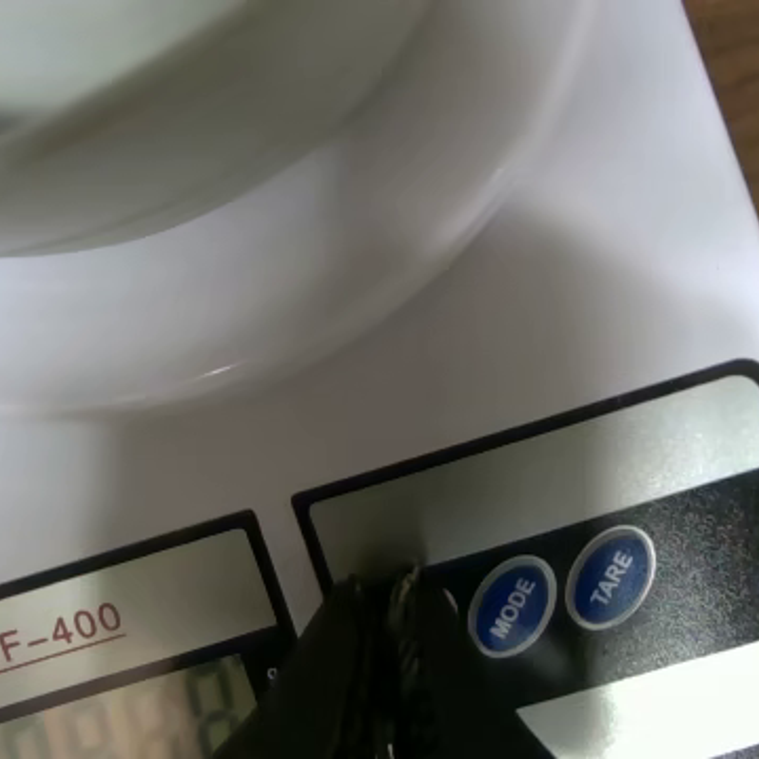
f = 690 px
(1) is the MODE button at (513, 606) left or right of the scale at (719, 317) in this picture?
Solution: Left
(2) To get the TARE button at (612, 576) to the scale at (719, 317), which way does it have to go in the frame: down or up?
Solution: Up
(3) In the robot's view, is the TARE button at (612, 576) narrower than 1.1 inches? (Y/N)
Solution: Y
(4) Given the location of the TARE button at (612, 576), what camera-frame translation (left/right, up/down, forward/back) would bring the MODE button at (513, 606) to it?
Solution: Right 0.5 inches, up 0.2 inches, back 0.0 inches
